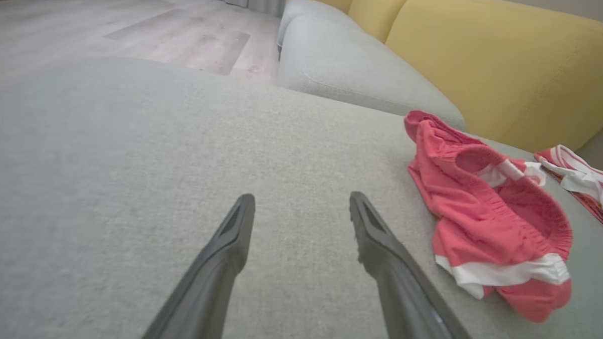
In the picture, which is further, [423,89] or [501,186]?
[423,89]

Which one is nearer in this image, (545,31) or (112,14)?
(545,31)

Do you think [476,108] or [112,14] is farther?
[112,14]

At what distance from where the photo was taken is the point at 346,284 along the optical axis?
7.00 inches

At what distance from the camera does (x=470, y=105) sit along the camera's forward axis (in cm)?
80.9

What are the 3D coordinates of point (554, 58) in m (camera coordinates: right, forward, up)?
(0.641, 0.593, 0.283)

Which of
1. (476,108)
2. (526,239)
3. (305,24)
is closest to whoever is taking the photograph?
(526,239)

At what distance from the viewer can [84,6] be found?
171.5 centimetres

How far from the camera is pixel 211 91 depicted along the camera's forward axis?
0.348 metres

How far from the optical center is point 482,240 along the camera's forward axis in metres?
0.187

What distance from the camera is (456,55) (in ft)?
3.021

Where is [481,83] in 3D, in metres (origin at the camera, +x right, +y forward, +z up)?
(0.582, 0.785, 0.279)

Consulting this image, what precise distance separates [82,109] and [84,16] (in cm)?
198.8

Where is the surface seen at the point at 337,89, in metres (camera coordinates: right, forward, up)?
(0.095, 0.653, 0.212)

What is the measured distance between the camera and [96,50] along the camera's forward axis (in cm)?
120.6

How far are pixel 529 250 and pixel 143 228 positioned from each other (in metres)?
0.280

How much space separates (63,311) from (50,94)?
0.865ft

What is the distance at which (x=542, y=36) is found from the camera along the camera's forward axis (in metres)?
0.631

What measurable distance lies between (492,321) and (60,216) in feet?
1.107

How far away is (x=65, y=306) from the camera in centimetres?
12.7

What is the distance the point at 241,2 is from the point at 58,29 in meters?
2.484

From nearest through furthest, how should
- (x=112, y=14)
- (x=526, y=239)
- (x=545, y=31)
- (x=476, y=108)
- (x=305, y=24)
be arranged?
(x=526, y=239), (x=545, y=31), (x=476, y=108), (x=305, y=24), (x=112, y=14)

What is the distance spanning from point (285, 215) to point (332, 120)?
20.2cm
